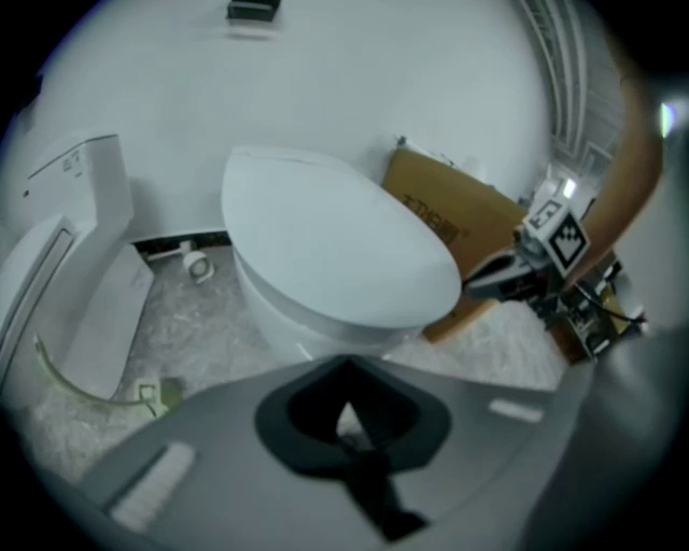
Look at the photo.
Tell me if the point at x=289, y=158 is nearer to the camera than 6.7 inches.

no

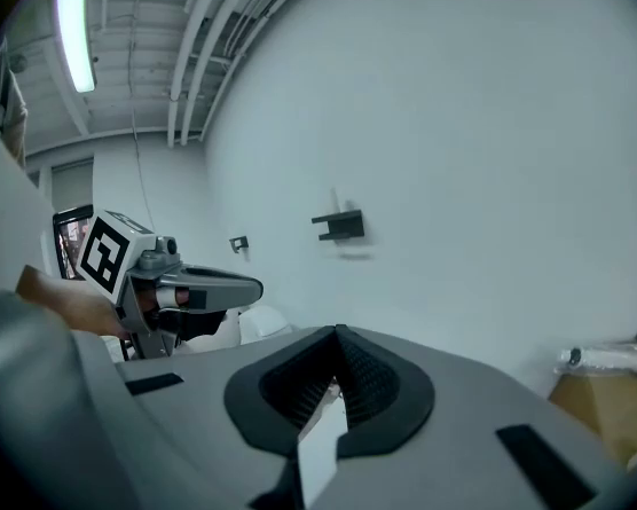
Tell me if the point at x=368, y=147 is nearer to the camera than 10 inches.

no

